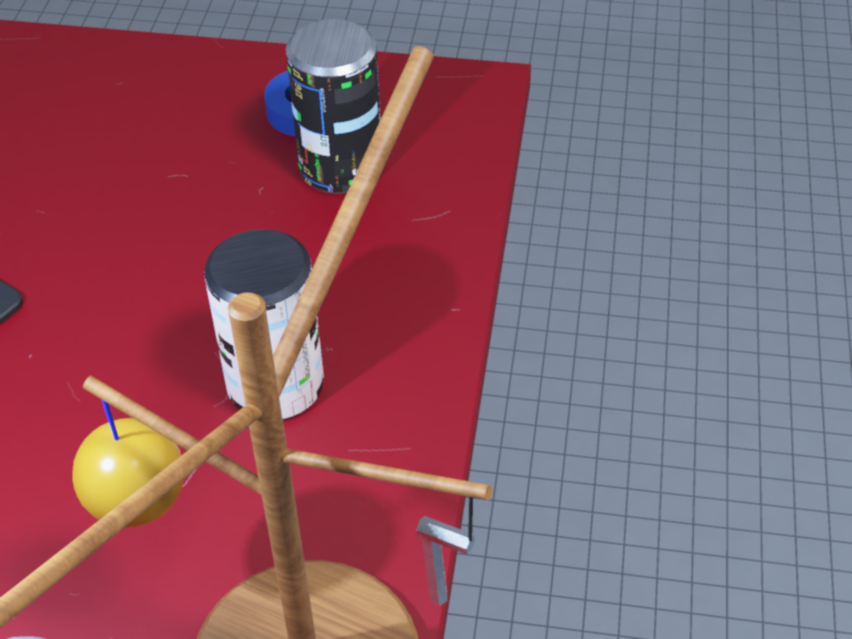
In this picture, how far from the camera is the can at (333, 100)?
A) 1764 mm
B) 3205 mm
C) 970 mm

C

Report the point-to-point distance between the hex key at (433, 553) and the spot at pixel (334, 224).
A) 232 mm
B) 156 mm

B

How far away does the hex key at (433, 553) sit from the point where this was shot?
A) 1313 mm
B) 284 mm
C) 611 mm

C

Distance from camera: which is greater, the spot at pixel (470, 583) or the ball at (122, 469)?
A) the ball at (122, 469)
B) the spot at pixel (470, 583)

B

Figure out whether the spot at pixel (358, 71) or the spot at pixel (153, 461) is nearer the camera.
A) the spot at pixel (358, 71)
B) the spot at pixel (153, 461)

B

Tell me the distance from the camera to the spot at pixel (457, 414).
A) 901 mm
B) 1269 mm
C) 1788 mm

A

